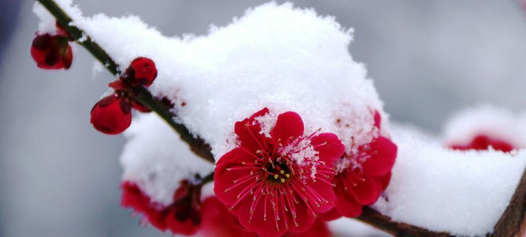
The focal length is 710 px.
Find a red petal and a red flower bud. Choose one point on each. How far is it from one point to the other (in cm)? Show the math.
Red petal: at (231, 176), depth ≈ 13.2 cm
Red flower bud: at (51, 51), depth ≈ 14.4 cm
Difference across the image ≈ 4.4 cm
Depth difference = 14.4 − 13.2 = 1.2 cm
Distance = √(difference across the image² + depth difference²) = √(4.4² + 1.2²) = 4.6 cm
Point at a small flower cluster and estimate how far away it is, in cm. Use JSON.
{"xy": [123, 98], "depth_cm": 14.0}
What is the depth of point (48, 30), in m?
0.145
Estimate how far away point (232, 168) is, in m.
0.129
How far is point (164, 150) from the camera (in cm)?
17.6
